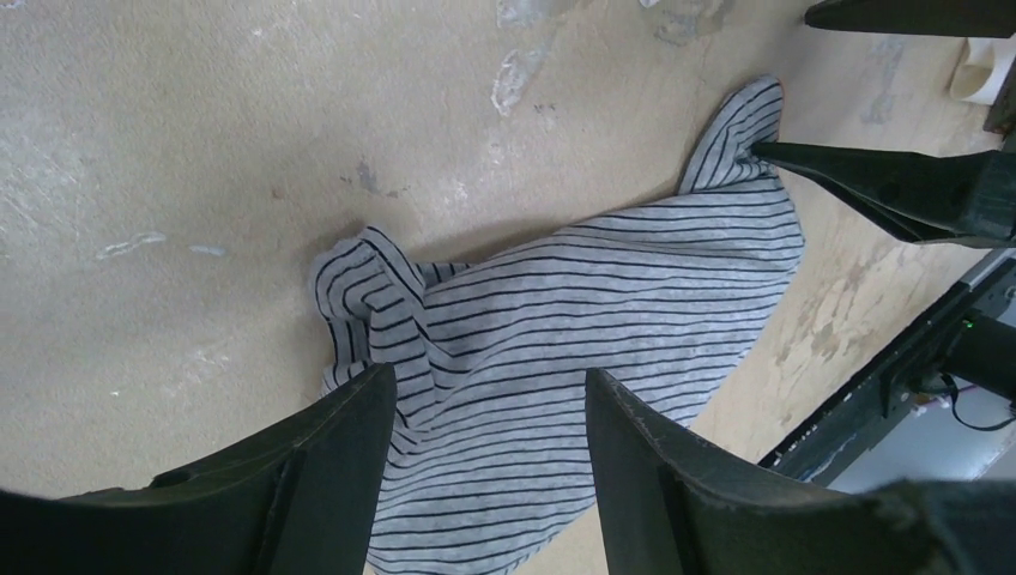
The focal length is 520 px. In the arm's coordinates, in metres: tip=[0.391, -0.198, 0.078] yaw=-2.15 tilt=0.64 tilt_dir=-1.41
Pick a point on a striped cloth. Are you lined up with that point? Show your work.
Striped cloth: pixel (640, 296)
Going straight down, the gripper lands at: (442, 322)
Error right in the picture: about 0.092 m
Error up in the picture: about -0.011 m (measured parallel to the ground, though from here the point appears above the landing spot)
Picture right, in the arm's axes = (cos(yaw), sin(yaw)) = (cos(-2.15), sin(-2.15)) = (-0.547, -0.837)
Picture up, in the arm's axes = (-sin(yaw), cos(yaw)) = (0.837, -0.547)
Move = error right * picture right + error up * picture up = 0.092 * (-0.547, -0.837) + (-0.011) * (0.837, -0.547) = (-0.060, -0.071) m
Target = tip + move = (0.391, -0.198) + (-0.060, -0.071) = (0.331, -0.269) m
Length of the move = sqrt((-0.060)^2 + (-0.071)^2) = 0.093 m
Lined up (within 0.02 m)? 0.093 >= 0.02, so no
